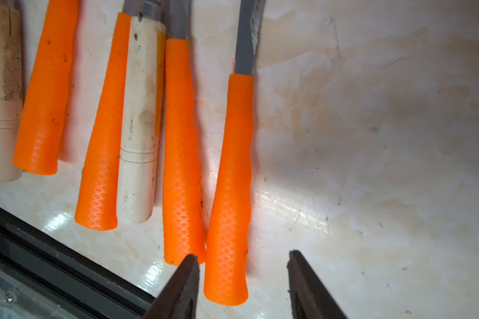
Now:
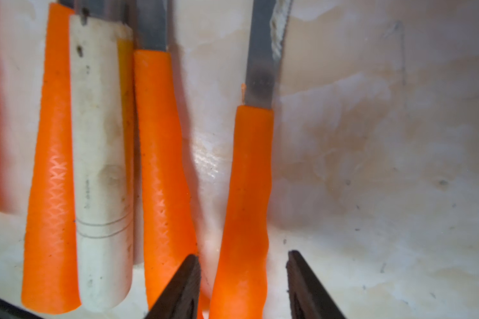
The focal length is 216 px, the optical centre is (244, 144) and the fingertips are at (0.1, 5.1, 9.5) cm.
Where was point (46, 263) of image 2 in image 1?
[96, 186]
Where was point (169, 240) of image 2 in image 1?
[181, 168]
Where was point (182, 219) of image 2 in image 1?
[191, 154]
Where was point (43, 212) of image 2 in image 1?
[98, 148]
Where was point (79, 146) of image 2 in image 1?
[129, 96]
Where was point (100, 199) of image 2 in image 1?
[139, 133]
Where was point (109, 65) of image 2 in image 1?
[152, 45]
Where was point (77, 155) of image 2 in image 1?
[127, 103]
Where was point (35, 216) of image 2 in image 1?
[92, 151]
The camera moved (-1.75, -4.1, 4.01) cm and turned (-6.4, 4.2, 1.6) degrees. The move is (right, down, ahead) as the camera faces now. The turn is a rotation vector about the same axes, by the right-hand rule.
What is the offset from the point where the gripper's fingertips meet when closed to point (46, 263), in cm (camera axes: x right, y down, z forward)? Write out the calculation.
Match in image 1: (96, 186)
Lens distortion: small
With the camera's turn undone = (96, 186) rotated by (6.4, -4.2, -1.6) degrees = (75, 167)
Shift in y = 167 − 263 = -96 px
Pixels from centre = 167 − 144 = 23 px
Depth = (focal length × move down − pixels from centre × move ahead) ÷ shift = (216 × (-4.1) − 23 × 4.01) ÷ (-96) = (-885.6 − 92.23) ÷ (-96) = -977.83 ÷ (-96) = 10.2 cm
Right of the camera ≈ -9.3 cm
Down from the camera ≈ 5.3 cm
Offset = (right, down, depth) − fingertips = (-9.3, 5.3, 10.2) − (0.1, 5.1, 9.5) = (-9.4, 0.2, 0.7) cm
Between the fingers? no
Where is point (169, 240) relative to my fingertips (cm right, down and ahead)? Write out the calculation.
Match in image 1: (181, 168)
Lens distortion: small
With the camera's turn undone = (181, 168) rotated by (6.4, -4.2, -1.6) degrees = (164, 146)
Shift in y = 146 − 240 = -94 px
Pixels from centre = 146 − 144 = 2 px
Depth = (focal length × move down − pixels from centre × move ahead) ÷ shift = (216 × (-4.1) − 2 × 4.01) ÷ (-94) = (-885.6 − 8.02) ÷ (-94) = -893.62 ÷ (-94) = 9.5 cm
Right of the camera ≈ -3.3 cm
Down from the camera ≈ 3.9 cm
Offset = (right, down, depth) − fingertips = (-3.3, 3.9, 9.5) − (0.1, 5.1, 9.5) = (-3.4, -1.2, 0.0) cm
Between the fingers? maybe
